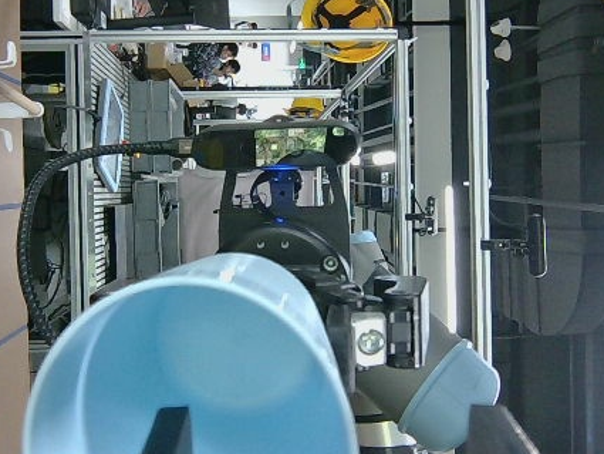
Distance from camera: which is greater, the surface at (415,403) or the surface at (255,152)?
the surface at (415,403)
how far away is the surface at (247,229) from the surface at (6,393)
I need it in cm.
104.0 cm
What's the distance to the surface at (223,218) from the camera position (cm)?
33.1 cm
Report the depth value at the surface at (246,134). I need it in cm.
33.5 cm
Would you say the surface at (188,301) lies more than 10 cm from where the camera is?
yes
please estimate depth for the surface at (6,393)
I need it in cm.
118.0 cm
